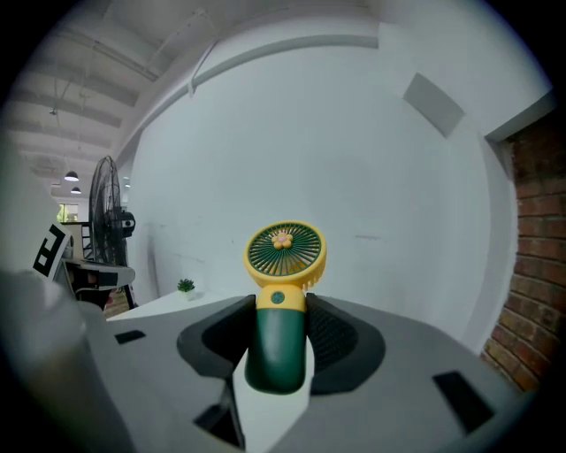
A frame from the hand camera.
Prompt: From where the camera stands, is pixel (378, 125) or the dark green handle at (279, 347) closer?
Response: dark green handle at (279, 347)

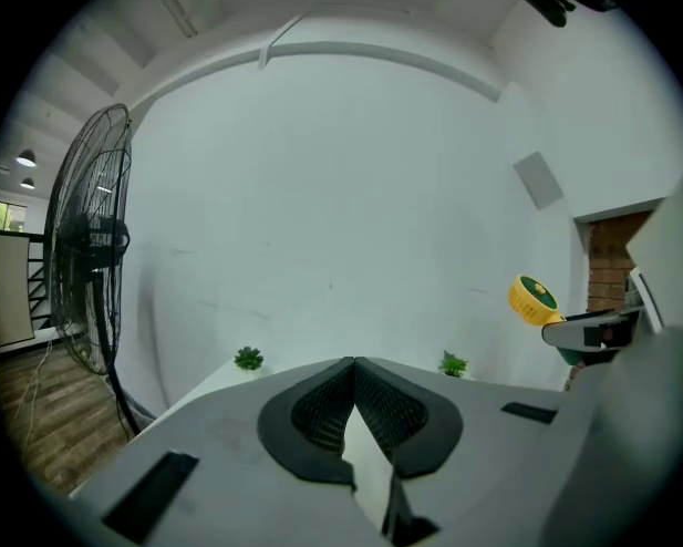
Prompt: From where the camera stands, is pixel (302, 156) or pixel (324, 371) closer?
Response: pixel (324, 371)

